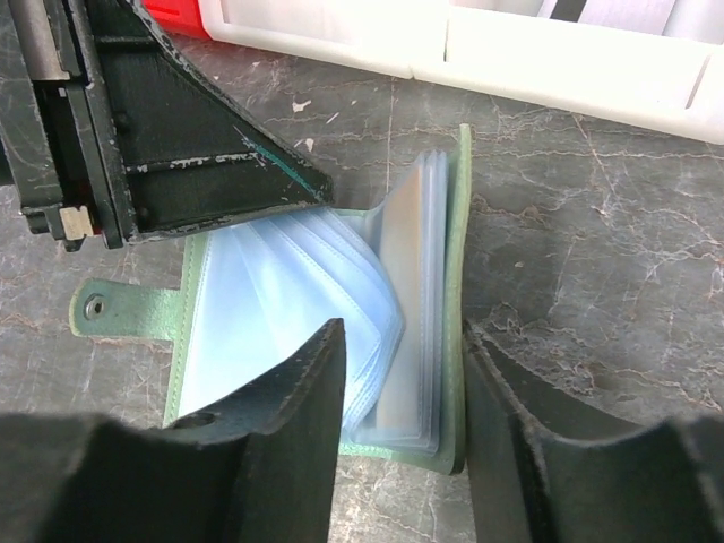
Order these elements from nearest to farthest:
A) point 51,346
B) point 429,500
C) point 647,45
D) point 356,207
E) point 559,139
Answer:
1. point 647,45
2. point 429,500
3. point 559,139
4. point 356,207
5. point 51,346

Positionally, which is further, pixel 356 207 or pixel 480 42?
pixel 356 207

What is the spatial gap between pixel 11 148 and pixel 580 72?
6.94 inches

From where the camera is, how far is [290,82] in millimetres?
266

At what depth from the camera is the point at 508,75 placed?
0.179 m

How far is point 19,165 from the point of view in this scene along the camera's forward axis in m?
0.140

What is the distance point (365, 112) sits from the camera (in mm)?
241

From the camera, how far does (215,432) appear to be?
2.67 inches

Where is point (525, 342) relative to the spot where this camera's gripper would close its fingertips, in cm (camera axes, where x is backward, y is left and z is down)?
(-3.1, -5.0, 1.0)

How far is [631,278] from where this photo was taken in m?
0.172

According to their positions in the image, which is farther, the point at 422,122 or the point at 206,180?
the point at 422,122

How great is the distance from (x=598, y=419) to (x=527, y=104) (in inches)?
6.71

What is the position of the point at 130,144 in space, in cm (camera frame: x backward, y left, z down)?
(-16.4, 7.4, -4.1)

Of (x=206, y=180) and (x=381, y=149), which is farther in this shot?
(x=381, y=149)

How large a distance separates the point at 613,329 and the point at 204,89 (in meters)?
0.167

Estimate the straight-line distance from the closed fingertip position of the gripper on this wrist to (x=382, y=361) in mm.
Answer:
15

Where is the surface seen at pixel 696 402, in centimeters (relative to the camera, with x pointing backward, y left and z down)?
(-15.3, -11.2, 4.4)

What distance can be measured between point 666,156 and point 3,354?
1.128ft

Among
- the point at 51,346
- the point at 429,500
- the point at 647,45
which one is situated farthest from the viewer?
the point at 51,346

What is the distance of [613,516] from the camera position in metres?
0.040

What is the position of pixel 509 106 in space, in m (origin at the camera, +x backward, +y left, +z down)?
(-0.212, -0.066, -0.073)

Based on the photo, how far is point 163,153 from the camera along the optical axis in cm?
17.0

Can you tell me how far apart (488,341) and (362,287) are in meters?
0.067

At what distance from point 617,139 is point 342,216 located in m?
0.117

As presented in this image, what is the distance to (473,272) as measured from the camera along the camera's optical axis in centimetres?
19.6

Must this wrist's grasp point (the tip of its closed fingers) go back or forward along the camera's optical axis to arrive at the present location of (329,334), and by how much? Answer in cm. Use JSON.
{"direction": "back", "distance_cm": 2.1}

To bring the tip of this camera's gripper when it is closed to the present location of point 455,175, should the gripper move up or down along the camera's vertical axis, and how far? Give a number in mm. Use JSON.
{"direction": "up", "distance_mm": 48}
